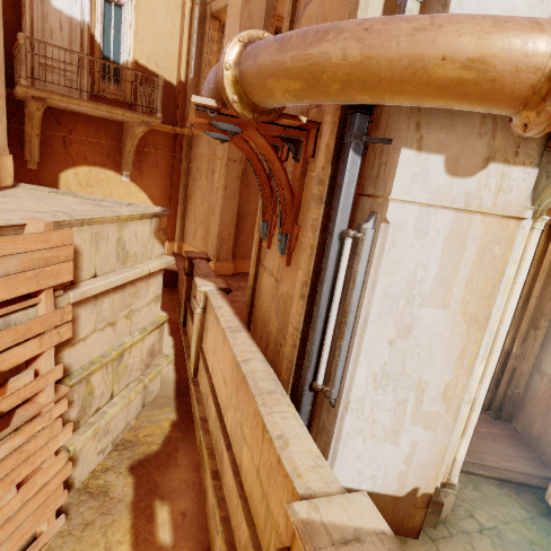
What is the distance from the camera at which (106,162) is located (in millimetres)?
12033

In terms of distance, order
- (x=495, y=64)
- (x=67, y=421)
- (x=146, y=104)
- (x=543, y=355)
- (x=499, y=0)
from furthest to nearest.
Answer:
(x=146, y=104)
(x=543, y=355)
(x=67, y=421)
(x=499, y=0)
(x=495, y=64)

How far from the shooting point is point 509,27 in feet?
6.85

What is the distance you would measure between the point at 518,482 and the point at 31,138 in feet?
43.4

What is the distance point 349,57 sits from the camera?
7.83 ft

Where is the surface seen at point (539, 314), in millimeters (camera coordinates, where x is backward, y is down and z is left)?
(-5444, 584, -3916)

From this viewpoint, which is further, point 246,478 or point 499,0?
point 246,478

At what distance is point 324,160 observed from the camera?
3237 mm

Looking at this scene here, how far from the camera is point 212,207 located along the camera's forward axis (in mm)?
11781

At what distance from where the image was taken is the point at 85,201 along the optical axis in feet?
20.3

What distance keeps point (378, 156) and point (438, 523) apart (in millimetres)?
3735

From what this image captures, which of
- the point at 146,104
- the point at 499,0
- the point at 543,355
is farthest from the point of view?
the point at 146,104

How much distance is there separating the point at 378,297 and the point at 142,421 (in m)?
5.77

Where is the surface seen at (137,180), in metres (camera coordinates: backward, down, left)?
(-12.80, -3.38, 4.93)

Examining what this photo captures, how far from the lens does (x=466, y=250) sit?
2870 mm

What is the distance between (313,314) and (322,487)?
141 cm

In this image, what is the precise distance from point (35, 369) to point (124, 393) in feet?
7.40

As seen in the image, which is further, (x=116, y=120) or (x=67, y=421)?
(x=116, y=120)

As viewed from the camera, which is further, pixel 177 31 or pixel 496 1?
pixel 177 31

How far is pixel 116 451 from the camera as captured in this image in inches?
242

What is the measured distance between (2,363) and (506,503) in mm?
5629

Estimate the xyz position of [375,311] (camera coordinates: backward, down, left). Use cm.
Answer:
(-306, 30, -84)

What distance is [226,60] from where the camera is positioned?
3.11 meters
